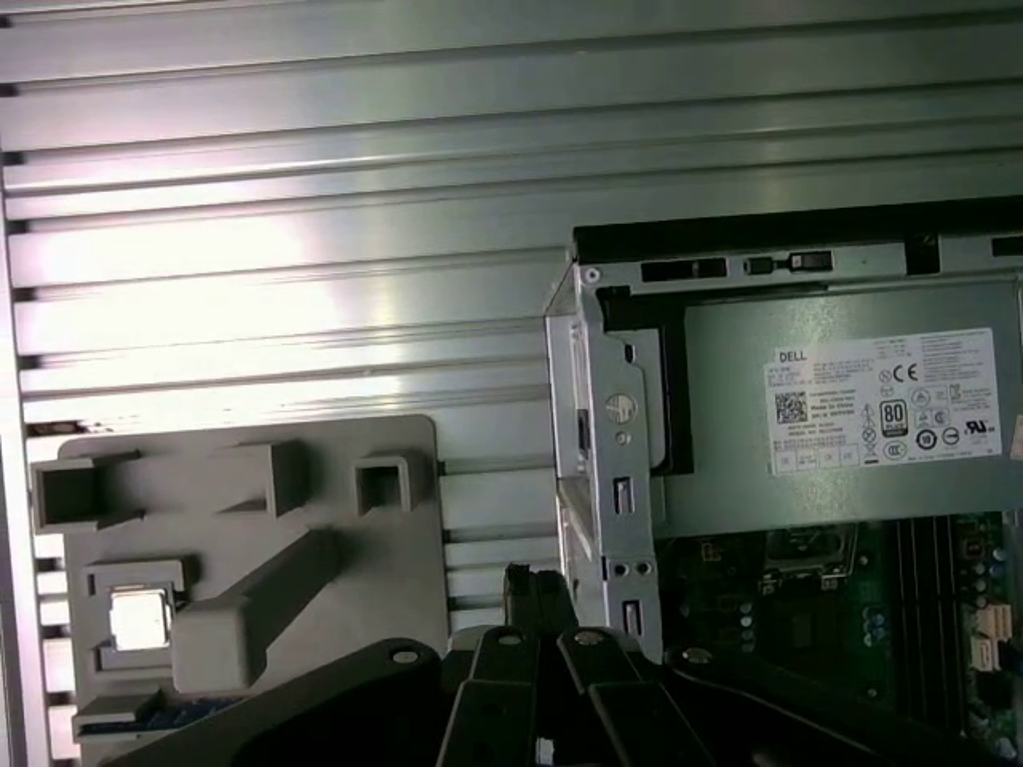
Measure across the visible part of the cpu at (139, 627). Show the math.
True size ≈ 3.4 cm
Edge pixels: (139, 588), (139, 649)
Size in pixels = 649 − 588 = 61 px
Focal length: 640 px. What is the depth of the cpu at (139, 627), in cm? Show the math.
Distance = focal length × true size ÷ size in pixels = 640 × 3.4 ÷ 61 = 35.7 cm
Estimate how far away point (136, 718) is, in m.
0.340
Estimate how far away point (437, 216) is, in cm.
36.5
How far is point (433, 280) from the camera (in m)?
0.366
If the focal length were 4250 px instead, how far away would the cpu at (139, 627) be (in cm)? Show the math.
Distance = focal length × true size ÷ size in pixels = 4250 × 3.4 ÷ 61 = 236.9 cm
